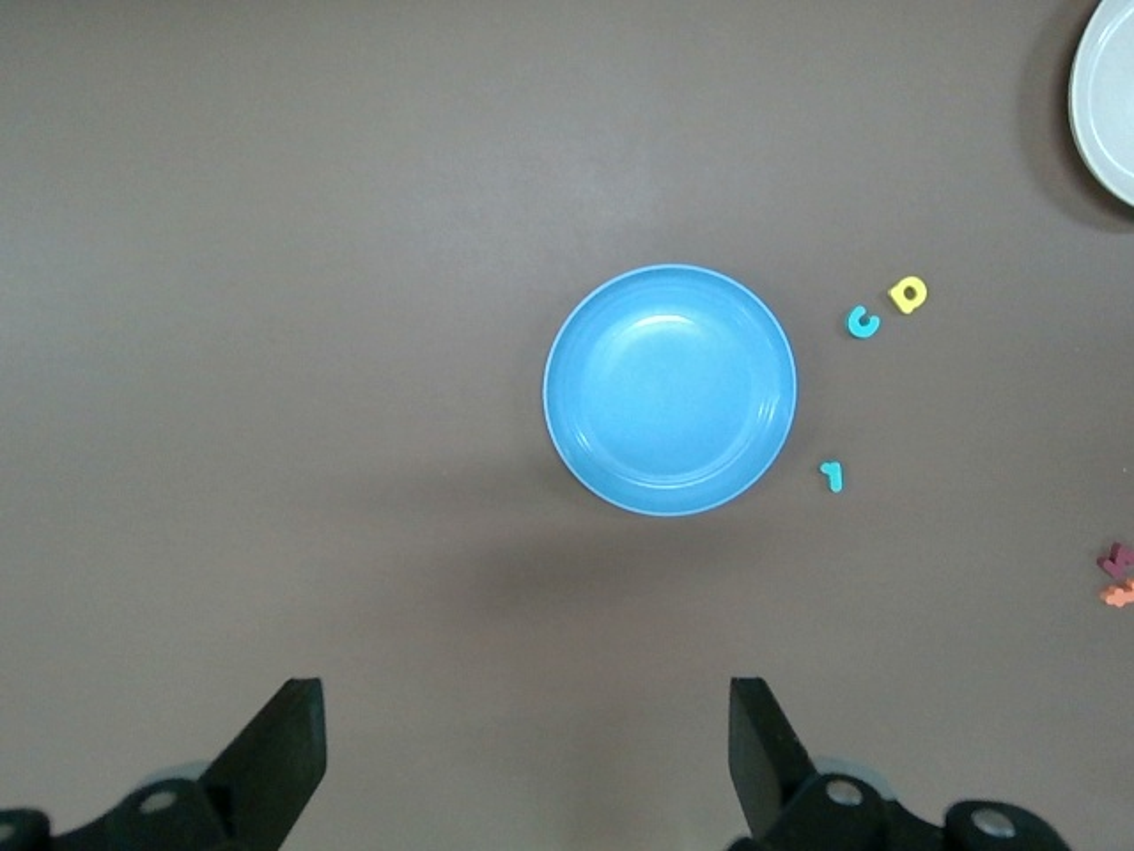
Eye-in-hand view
| the blue plate at (670, 364) width (real) | 0.20 m |
| the blue plate at (670, 364) observed depth | 0.55 m |
